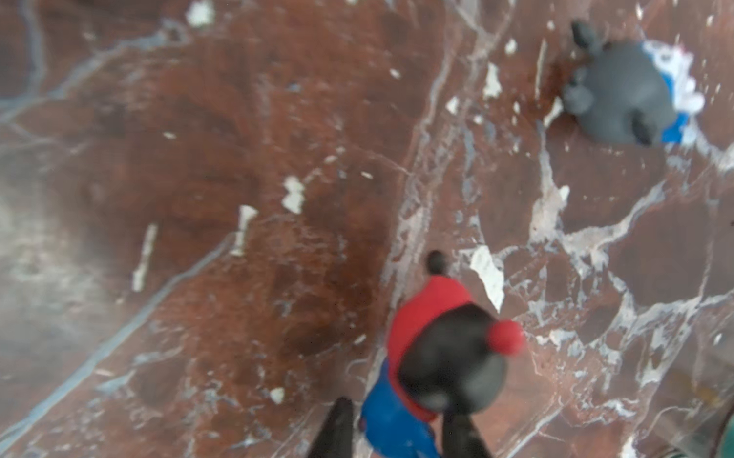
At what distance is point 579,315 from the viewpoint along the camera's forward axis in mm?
140

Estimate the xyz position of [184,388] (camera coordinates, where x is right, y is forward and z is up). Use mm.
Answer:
(-47, 91, -39)

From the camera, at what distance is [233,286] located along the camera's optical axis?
0.088 m

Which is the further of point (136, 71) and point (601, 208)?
point (601, 208)

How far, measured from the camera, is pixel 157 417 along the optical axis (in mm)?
90

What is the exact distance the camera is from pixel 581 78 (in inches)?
3.89

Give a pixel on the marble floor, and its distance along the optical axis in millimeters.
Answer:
(190, 183), 80 millimeters

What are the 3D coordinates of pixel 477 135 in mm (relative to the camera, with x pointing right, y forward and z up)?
(35, 101, 28)

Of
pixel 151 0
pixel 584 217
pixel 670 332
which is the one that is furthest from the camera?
pixel 670 332

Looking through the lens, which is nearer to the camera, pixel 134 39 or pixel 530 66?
pixel 134 39

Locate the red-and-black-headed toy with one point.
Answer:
(439,366)

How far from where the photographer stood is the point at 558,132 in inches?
4.39

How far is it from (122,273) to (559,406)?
0.177 metres

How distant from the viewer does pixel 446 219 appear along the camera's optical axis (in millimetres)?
105

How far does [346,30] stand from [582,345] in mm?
156

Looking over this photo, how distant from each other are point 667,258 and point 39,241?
0.232m

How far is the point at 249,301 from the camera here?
91mm

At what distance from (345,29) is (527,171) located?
0.073 meters

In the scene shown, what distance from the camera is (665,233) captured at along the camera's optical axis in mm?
147
